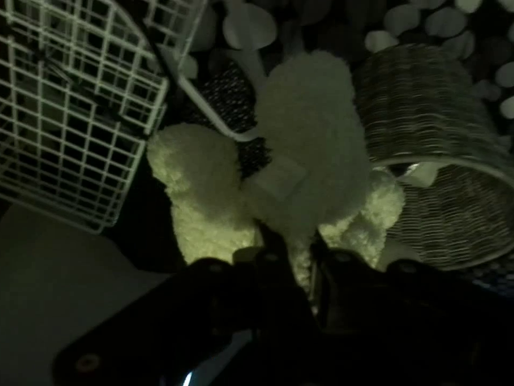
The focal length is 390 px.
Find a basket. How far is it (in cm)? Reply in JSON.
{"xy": [421, 108], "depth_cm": 51.5}
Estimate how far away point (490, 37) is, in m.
0.570
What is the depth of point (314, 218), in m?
0.146
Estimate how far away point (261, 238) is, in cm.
14.9
